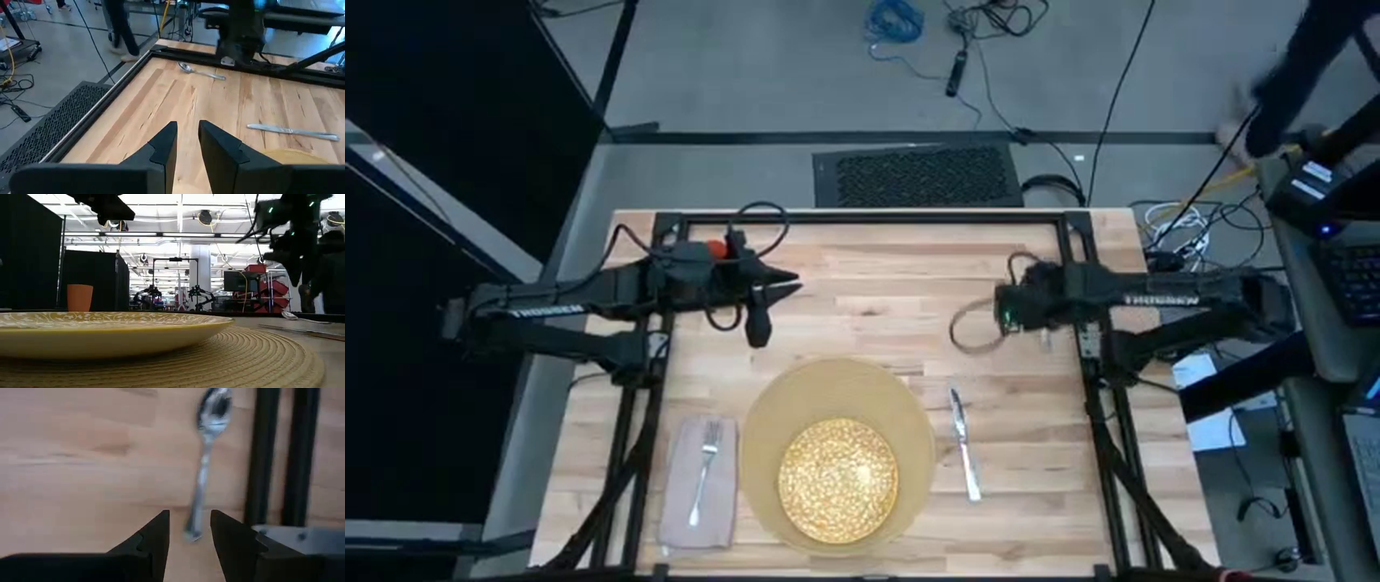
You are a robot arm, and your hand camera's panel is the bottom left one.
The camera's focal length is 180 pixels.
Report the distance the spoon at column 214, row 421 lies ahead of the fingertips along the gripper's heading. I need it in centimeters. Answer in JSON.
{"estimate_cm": 11.5}

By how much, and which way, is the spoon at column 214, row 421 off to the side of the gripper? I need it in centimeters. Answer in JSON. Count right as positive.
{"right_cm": 3.5}

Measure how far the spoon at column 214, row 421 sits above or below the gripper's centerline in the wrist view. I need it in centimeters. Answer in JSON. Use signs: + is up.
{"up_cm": 5.5}

